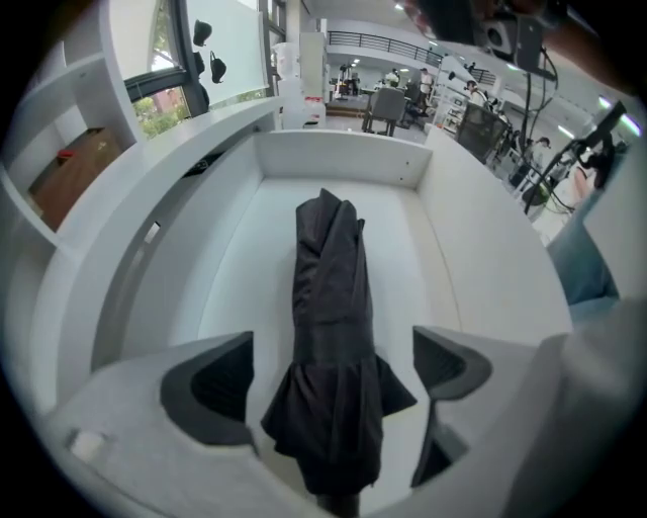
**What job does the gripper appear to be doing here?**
Picking up or placing a folded umbrella in a drawer

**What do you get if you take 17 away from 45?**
28

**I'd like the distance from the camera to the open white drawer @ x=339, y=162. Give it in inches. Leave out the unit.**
9

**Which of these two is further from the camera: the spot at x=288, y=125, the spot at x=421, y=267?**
spot at x=288, y=125

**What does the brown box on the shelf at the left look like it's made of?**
Wood or cardboard

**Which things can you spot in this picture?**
Folded black umbrella, white drawer, gripper jaws, shelves, brown box, windows, office chairs, cables

